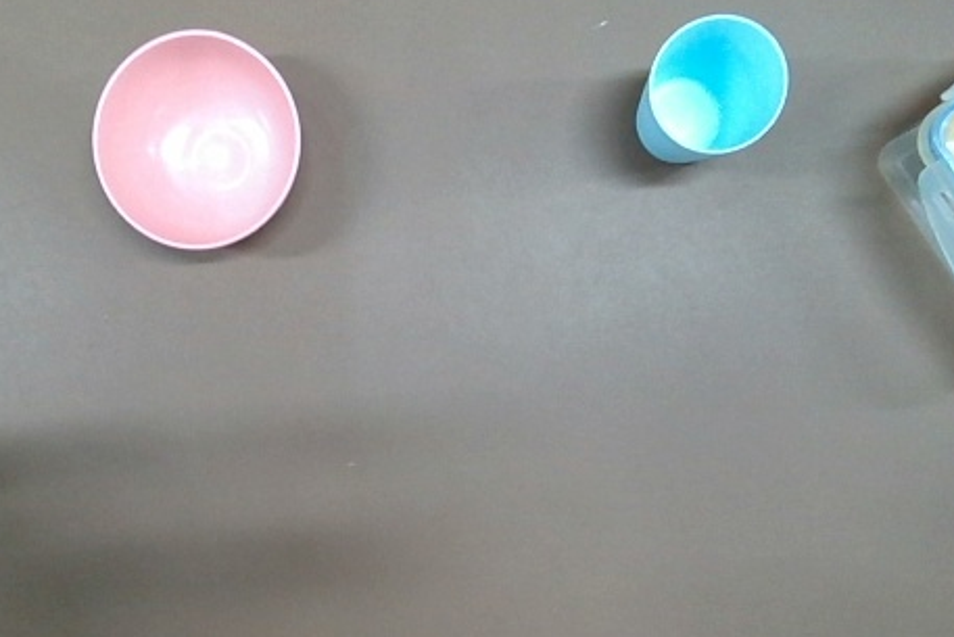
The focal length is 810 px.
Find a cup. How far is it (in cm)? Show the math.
Position in the image: (714, 92)
Endpoints: (712, 15), (712, 155)
Apparent size = 155 - 15 = 140 px
Physical size ~ 8.6 cm
Depth = focal length * physical size / apparent size = 810 * 8.6 / 140 = 49.8 cm
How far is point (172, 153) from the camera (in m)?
0.535
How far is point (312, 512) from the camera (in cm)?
57.4
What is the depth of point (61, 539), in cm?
59.3
